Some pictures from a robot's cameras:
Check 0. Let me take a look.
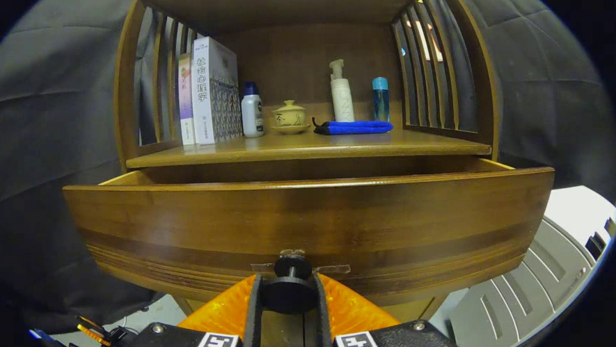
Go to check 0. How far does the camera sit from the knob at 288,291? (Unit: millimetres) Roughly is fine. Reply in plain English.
Looks like 111 millimetres.
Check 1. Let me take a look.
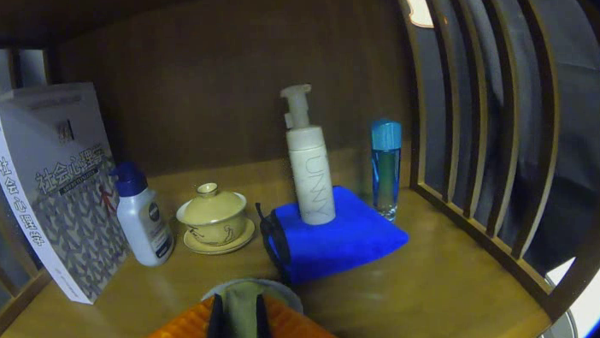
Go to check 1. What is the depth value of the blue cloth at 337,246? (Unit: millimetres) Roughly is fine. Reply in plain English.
Its depth is about 268 millimetres.
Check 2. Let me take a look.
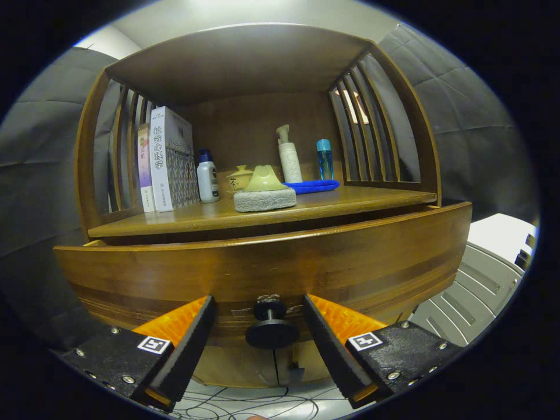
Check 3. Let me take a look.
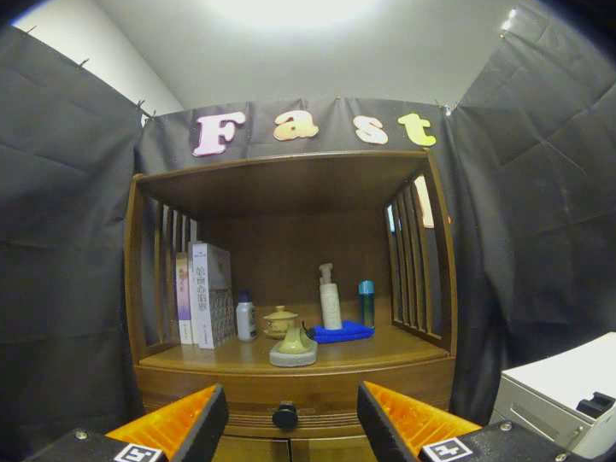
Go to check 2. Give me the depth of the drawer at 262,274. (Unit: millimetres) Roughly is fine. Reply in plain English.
Roughly 135 millimetres.
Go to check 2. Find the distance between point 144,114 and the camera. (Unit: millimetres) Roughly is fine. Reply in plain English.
It's 332 millimetres away.
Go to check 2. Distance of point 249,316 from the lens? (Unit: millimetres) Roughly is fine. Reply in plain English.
About 138 millimetres.
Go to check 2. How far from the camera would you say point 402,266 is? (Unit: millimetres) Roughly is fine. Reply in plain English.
Close to 151 millimetres.
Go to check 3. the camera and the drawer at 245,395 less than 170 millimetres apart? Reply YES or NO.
NO
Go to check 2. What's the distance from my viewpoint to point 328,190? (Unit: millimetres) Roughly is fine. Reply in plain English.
393 millimetres from the camera.
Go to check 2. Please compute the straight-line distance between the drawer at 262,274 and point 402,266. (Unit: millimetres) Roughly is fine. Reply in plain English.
My estimate is 137 millimetres.
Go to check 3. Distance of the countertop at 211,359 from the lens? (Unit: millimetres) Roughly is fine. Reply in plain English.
About 420 millimetres from the camera.
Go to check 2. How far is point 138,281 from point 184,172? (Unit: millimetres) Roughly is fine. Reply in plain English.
~322 millimetres
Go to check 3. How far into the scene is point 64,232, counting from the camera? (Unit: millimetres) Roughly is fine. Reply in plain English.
Its depth is about 747 millimetres.
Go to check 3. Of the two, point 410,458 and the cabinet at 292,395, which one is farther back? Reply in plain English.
The cabinet at 292,395 is deeper.
